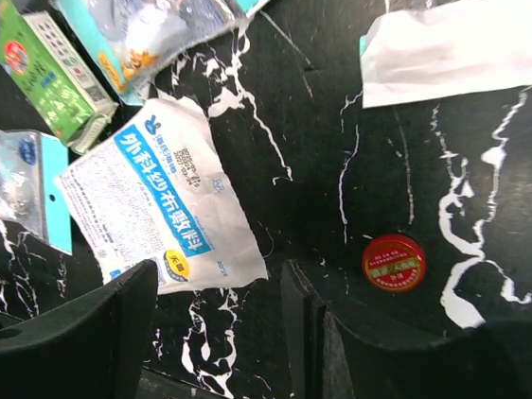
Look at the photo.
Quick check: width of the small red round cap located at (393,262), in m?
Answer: 0.026 meters
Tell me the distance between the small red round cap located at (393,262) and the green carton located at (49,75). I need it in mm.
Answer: 184 millimeters
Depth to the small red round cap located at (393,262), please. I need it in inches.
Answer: 6.3 inches
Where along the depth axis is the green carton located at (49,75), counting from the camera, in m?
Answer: 0.180 meters
